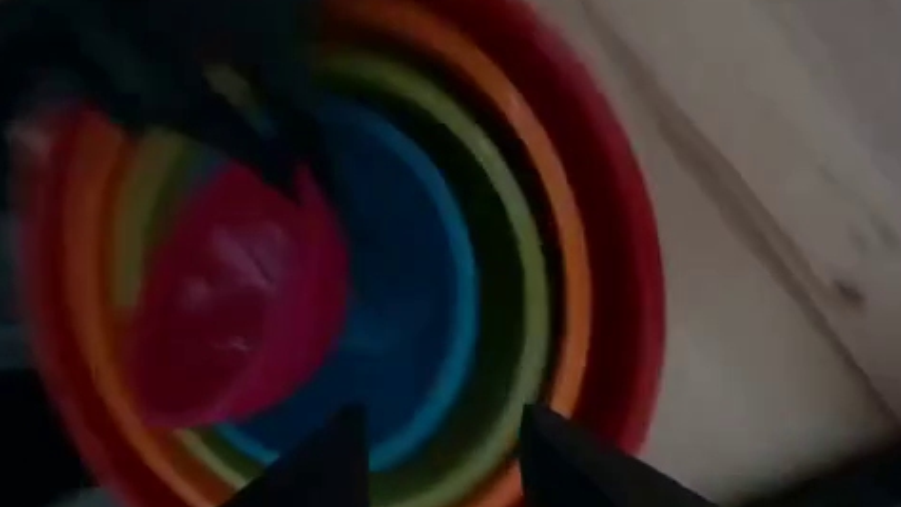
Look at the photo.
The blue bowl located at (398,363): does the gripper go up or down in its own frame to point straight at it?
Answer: For pointing at the blue bowl located at (398,363), the required vertical shift in the end effector's frame is down.
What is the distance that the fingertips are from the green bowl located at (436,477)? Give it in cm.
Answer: 13.5 cm away.
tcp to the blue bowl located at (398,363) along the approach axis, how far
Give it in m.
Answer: The blue bowl located at (398,363) is 0.132 m ahead.
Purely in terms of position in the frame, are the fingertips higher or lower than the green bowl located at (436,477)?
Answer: The fingertips are higher in the frame.
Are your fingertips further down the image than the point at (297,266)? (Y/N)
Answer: Y.
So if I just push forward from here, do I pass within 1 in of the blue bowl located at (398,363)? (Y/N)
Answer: N.
